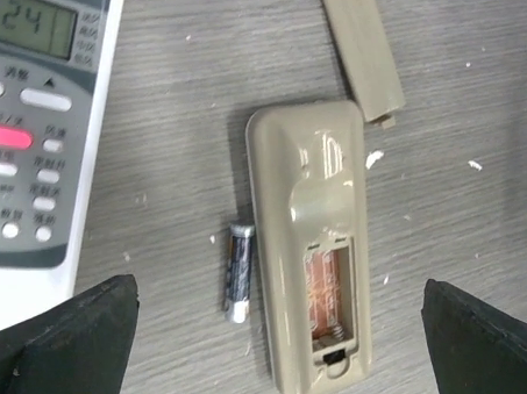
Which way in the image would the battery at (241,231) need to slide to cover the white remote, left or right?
left
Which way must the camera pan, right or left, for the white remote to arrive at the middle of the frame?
left
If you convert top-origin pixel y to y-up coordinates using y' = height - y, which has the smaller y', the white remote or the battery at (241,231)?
the battery
